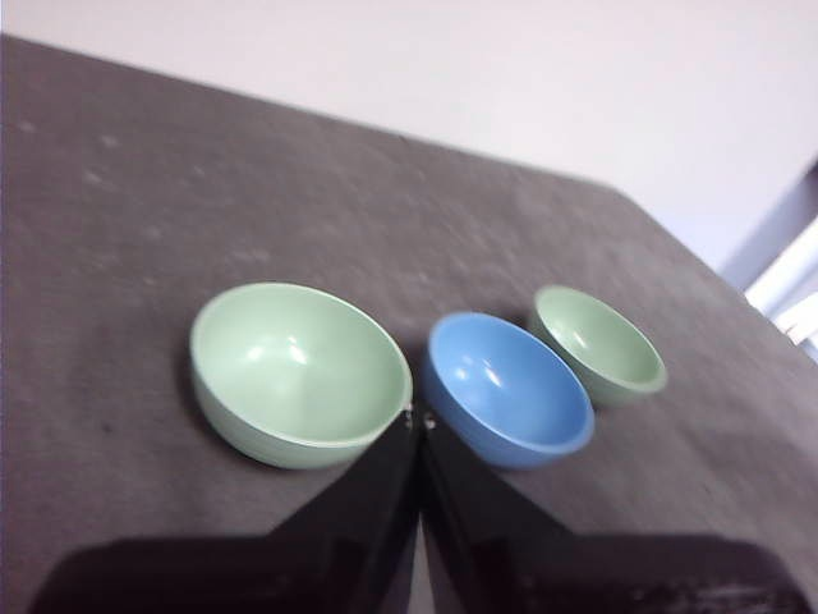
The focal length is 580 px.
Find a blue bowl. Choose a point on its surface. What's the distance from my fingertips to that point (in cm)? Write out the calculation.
Where the fingertips would meet: pixel (417, 425), depth ~ 13.3 cm
Blue bowl: pixel (495, 383), depth ~ 49.2 cm
Forward = object depth - fingertip depth = 49.2 - 13.3 = 35.9 cm
Right of the fingertips ~ 6.5 cm
Down from the fingertips ~ 3.7 cm
Straight-line distance = sqrt(forward**2 + right**2 + down**2) = sqrt(35.9**2 + 6.5**2 + 3.7**2) = 36.7 cm
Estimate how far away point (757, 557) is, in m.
0.055
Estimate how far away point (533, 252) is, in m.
0.778
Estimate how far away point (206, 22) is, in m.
0.678
